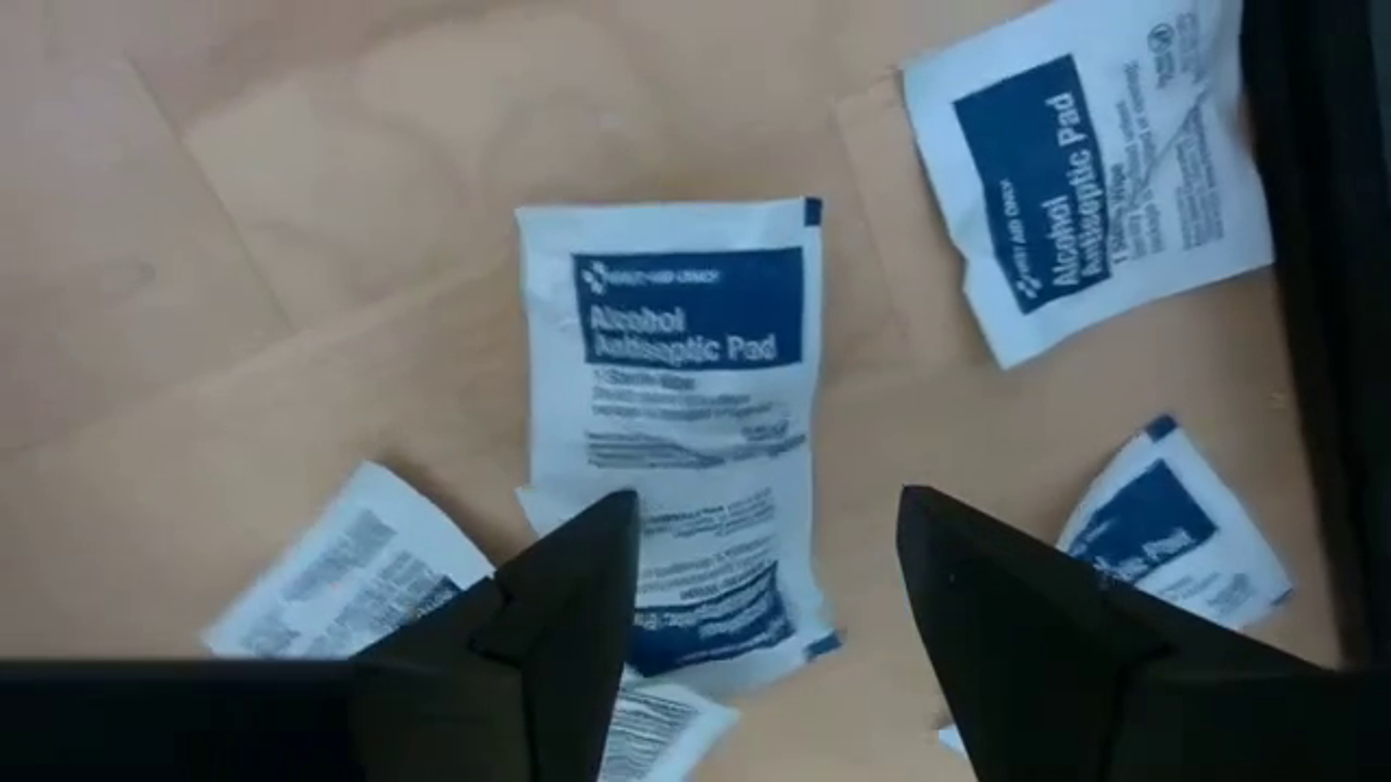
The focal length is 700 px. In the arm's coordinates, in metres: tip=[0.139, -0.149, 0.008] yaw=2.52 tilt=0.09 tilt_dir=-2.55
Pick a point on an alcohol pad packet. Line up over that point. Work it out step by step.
Alcohol pad packet: pixel (679, 402)
Going straight down, the gripper lands at: (757, 484)
Gap right in the picture: about -0.013 m
Gap up in the picture: about 0.015 m
Picture right, in the arm's axes = (cos(yaw), sin(yaw)) = (cos(2.52), sin(2.52)) = (-0.813, 0.582)
Picture up, in the arm's axes = (-sin(yaw), cos(yaw)) = (-0.582, -0.813)
Move = gap right * picture right + gap up * picture up = -0.013 * (-0.813, 0.582) + 0.015 * (-0.582, -0.813) = (0.002, -0.020) m
Target = tip + move = (0.139, -0.149) + (0.002, -0.020) = (0.141, -0.169) m
Length of the move = sqrt(0.002^2 + (-0.020)^2) = 0.02010 m
Lined up before the move (within 0.02 m)? 0.02010 >= 0.02, so no
